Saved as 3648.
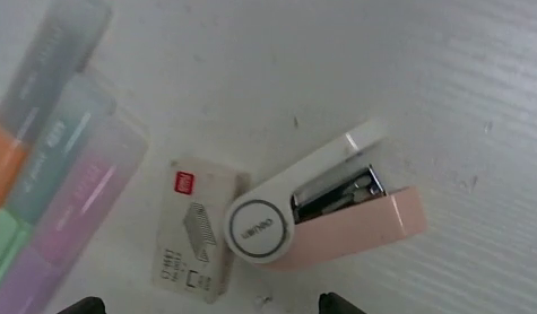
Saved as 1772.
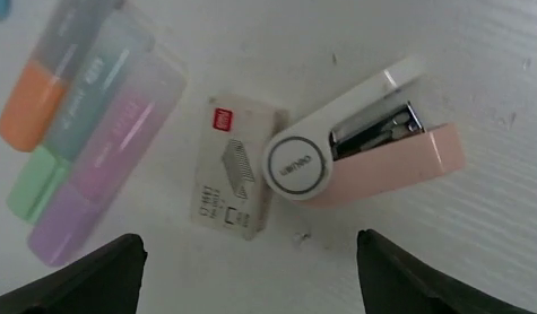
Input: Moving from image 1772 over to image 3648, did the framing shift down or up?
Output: up
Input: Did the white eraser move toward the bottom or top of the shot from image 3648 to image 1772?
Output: top
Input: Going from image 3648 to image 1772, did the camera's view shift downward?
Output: yes
